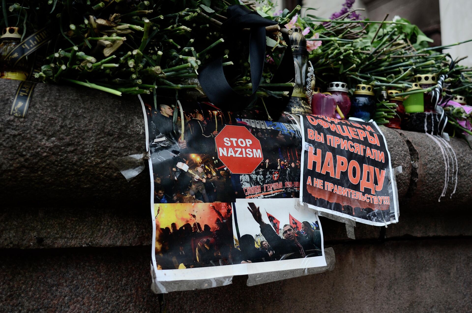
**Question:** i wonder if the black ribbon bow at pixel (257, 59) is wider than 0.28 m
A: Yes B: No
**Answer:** B

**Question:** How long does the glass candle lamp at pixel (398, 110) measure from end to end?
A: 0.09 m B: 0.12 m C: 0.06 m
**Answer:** B

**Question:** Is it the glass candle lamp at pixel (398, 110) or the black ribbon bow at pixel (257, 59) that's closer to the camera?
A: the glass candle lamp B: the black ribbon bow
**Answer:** B

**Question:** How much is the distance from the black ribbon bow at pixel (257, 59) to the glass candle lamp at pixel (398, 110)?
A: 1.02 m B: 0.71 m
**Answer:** B

